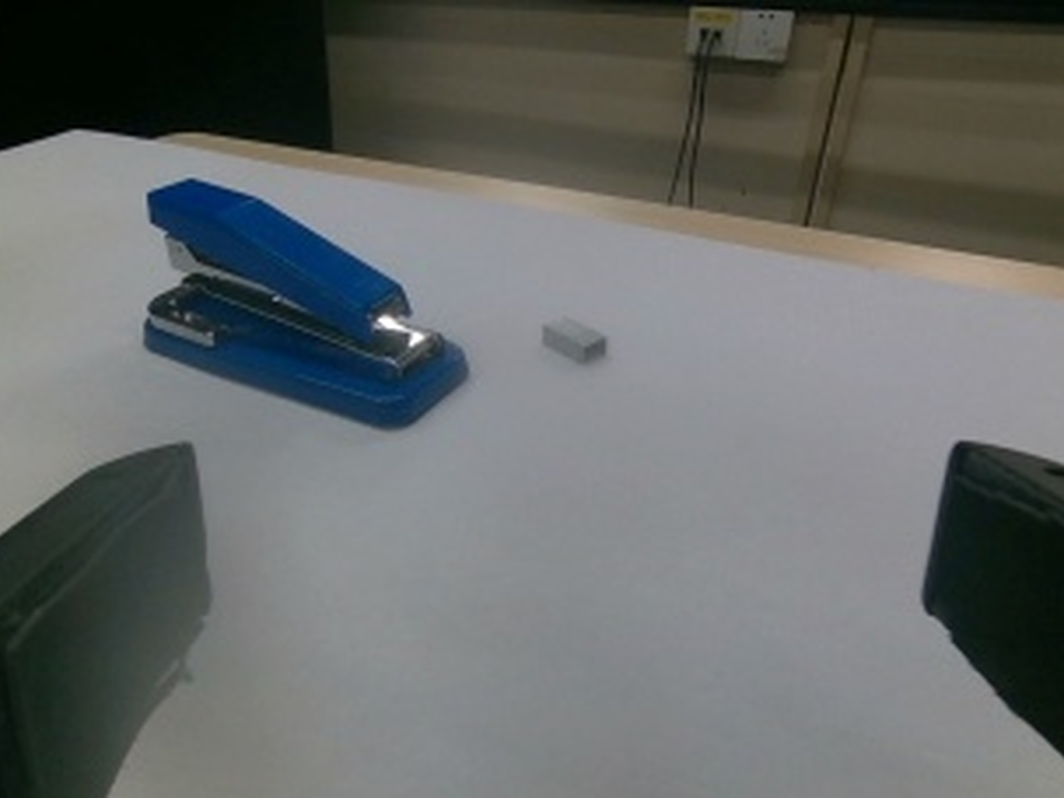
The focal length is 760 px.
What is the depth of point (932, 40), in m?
1.205
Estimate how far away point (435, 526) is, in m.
0.220
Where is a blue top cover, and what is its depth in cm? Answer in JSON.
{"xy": [236, 232], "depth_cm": 27.4}
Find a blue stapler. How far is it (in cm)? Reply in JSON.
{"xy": [281, 313], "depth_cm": 28.2}
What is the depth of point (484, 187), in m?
0.542
